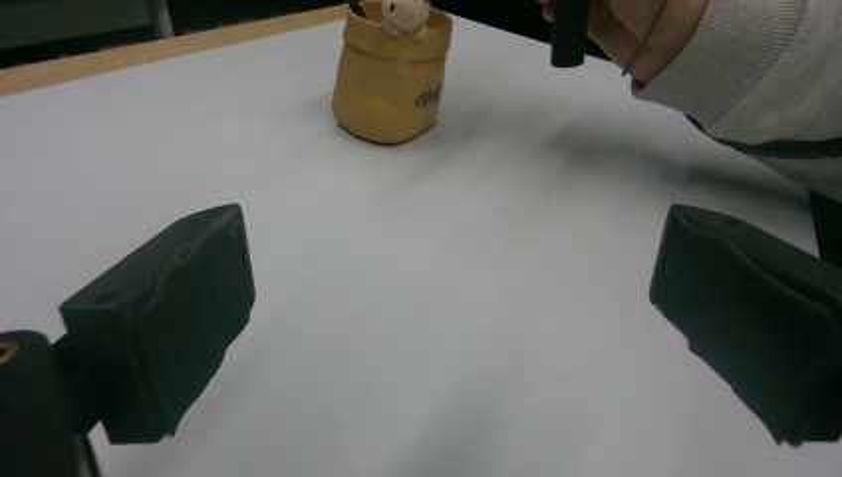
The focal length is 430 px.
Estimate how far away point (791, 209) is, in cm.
32.6
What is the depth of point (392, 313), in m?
0.20
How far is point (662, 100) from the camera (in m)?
0.29
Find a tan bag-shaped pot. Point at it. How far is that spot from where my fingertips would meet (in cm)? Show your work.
Where the fingertips would meet: pixel (459, 246), depth: about 11.2 cm
Tan bag-shaped pot: pixel (390, 74), depth: about 27.9 cm
Forward = object depth - fingertip depth = 27.9 - 11.2 = 16.7 cm
Right of the fingertips: about -3.0 cm
Down from the fingertips: about -10.8 cm
Straight-line distance = sqrt(forward^2 + right^2 + down^2) = sqrt(16.7^2 + (-3.0)^2 + (-10.8)^2) = 20.1 cm
